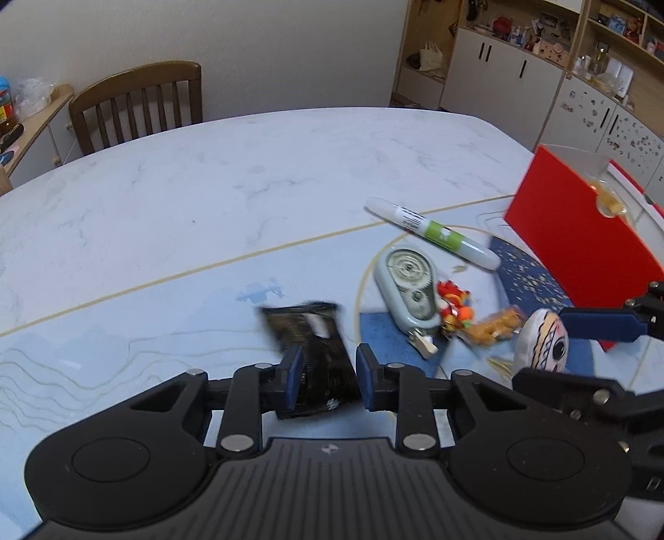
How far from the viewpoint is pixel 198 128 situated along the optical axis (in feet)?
1.32

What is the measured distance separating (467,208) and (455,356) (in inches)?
7.82

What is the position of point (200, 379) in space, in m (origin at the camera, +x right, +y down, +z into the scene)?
(-0.044, 0.035, 0.095)

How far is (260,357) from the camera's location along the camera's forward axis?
0.20 metres

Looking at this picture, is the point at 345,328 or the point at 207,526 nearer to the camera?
the point at 207,526

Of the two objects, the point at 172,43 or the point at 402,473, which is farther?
the point at 172,43

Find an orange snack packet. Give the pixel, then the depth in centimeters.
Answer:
(496, 326), 21.1 centimeters

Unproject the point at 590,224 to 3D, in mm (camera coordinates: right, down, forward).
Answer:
(253, -51, 219)

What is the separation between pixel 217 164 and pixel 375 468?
365 millimetres

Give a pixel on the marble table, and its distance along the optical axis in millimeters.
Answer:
[207, 187], 309 millimeters

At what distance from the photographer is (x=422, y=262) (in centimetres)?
24.8

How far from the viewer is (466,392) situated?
8.0 centimetres

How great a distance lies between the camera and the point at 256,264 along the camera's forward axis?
248 mm

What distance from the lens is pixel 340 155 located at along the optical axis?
1.229 ft

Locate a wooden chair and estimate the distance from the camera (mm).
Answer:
[138, 79], 676 mm

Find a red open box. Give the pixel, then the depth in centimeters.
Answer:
(581,245), 23.6 centimeters

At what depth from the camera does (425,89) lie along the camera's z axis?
2.38 metres

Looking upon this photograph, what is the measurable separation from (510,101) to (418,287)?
2266 mm

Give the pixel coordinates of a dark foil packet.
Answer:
(315, 353)

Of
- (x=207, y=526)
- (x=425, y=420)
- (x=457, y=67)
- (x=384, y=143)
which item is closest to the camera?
(x=207, y=526)

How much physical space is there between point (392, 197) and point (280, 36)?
0.95 meters

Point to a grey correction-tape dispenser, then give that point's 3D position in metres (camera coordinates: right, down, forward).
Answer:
(408, 288), at (0.060, 0.009, 0.230)

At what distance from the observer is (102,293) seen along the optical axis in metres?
0.21
